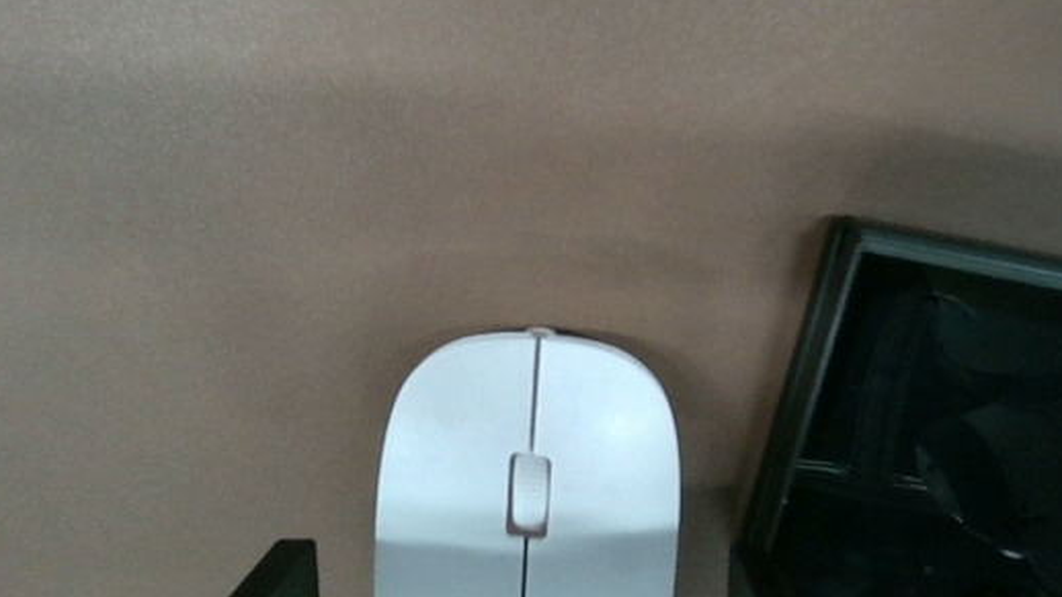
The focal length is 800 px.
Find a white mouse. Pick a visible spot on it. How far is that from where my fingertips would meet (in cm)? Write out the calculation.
Where the fingertips would meet: pixel (522, 596), depth ≈ 16.4 cm
White mouse: pixel (527, 522), depth ≈ 14.3 cm
Ahead = object depth - fingertip depth = 14.3 - 16.4 = -2.1 cm
Right of the fingertips ≈ 0.2 cm
Down from the fingertips ≈ -2.2 cm
Straight-line distance = √(ahead² + right² + down²) = √((-2.1)² + 0.2² + (-2.2)²) = 3.0 cm
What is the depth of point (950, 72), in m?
0.143
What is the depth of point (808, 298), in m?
0.153
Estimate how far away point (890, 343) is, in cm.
14.3
